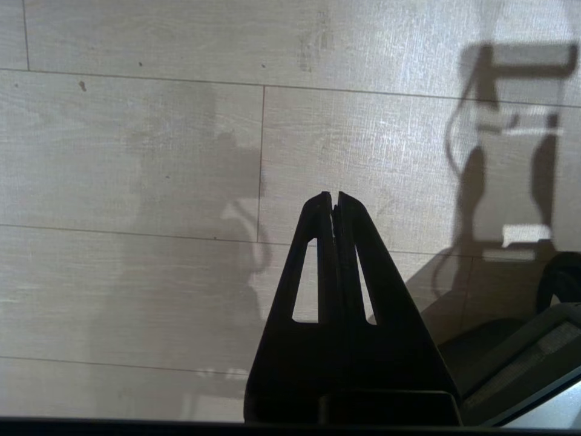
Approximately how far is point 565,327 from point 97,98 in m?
0.546

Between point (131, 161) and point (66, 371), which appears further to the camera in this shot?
point (66, 371)

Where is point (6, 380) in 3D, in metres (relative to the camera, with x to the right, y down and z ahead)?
(-0.416, 0.238, 0.577)

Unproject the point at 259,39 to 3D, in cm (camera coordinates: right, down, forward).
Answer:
(-3.5, -20.9, 46.2)

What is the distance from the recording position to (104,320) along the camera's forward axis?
21.63 inches

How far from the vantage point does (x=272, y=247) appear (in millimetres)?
516

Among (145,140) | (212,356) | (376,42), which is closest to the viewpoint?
(376,42)

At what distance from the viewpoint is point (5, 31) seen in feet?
1.550

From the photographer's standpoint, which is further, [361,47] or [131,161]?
[131,161]

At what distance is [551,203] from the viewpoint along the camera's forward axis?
19.23 inches

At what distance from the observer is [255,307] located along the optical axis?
53.5 centimetres

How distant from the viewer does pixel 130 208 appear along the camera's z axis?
0.513 m

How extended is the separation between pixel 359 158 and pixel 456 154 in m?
0.120

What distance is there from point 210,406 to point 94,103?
441 millimetres

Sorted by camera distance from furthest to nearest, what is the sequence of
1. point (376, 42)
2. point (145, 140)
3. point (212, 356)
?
point (212, 356) → point (145, 140) → point (376, 42)

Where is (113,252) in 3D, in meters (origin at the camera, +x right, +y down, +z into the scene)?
(-0.235, 0.046, 0.527)

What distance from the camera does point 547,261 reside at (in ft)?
1.658

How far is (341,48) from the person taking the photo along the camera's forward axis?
0.460 meters

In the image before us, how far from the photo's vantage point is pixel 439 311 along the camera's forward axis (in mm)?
526

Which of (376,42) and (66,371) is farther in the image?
(66,371)

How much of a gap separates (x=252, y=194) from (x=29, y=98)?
0.298m

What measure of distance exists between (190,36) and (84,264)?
0.326 metres

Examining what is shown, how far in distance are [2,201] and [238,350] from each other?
1.209 ft
